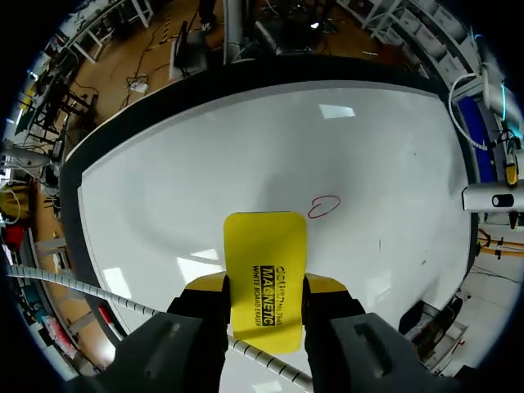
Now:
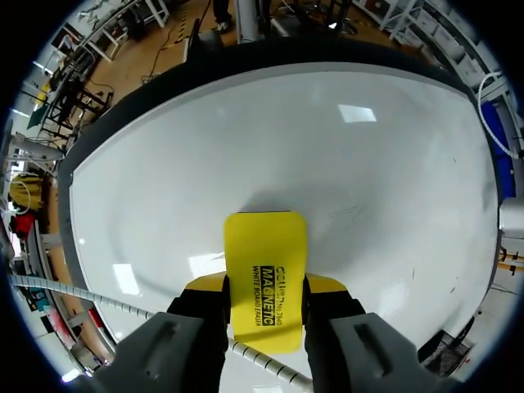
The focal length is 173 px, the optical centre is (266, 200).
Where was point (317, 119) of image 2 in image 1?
[299, 130]
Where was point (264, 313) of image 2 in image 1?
moved
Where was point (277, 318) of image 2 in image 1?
moved
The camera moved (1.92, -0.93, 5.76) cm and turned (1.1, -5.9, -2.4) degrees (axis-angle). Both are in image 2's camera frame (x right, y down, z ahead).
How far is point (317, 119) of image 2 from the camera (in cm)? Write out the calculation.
Match in image 1: (299, 130)
Lens distortion: too large to triangulate
Depth by eye ≈ 13.0 cm
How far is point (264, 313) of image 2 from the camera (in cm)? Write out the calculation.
Match in image 1: it moved, so can't triangulate
Depth by eye ≈ 8.7 cm
